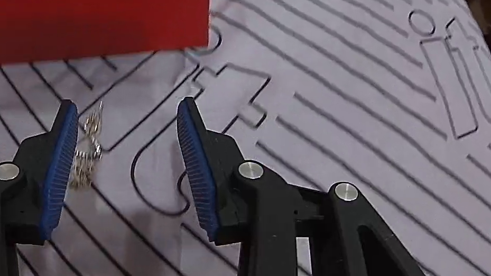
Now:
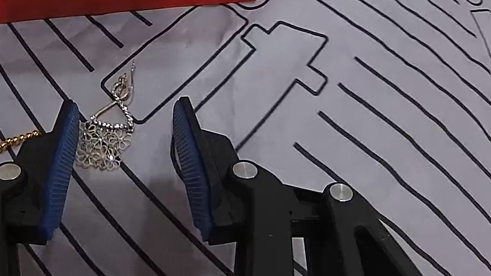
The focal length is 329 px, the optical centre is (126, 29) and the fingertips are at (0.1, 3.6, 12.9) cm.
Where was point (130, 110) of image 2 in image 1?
[99, 142]
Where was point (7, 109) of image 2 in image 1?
[0, 140]
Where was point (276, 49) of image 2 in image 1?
[222, 89]
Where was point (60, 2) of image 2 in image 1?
[42, 47]
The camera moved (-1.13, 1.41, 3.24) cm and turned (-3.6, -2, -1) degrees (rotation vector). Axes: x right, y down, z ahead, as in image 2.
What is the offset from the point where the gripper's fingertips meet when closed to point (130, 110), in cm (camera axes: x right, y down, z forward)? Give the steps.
Match in image 1: (99, 142)
Lens distortion: small
Without the rotation = (99, 142) rotated by (3.6, 2, 1) degrees = (109, 119)
Disparity in x = 109 - 130 = -21 px
Pixels from centre = 109 - 126 = -17 px
Depth = (focal length * move right - pixels from centre * move ahead) / disparity = (329 * (-1.13) - (-17) * 3.24) / (-21) = (-371.77 - (-55.08)) / (-21) = -316.69 / (-21) = 15.1 cm
Right of the camera = (x - centre x) * depth / focal length = (130 - 126) * 15.1 / 329 = 0.2 cm
Down from the camera = (y - centre y) * depth / focal length = (110 - 29) * 15.1 / 329 = 3.7 cm
From the fingertips = (right, down, depth) - fingertips = (0.2, 3.7, 15.1) - (0.1, 3.6, 12.9) = (0.1, 0.1, 2.2) cm
Between the fingers? no
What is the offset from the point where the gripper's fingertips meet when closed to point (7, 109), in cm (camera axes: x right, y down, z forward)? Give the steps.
Match in image 1: (0, 140)
Lens distortion: too large to triangulate
Estimated depth ~ 15.3 cm
Right of the camera ~ -6.0 cm
Down from the camera ~ 4.0 cm
From the fingertips = (right, down, depth) - fingertips = (-6.0, 4.0, 15.3) - (0.1, 3.6, 12.9) = (-6.1, 0.4, 2.4) cm
Between the fingers? no
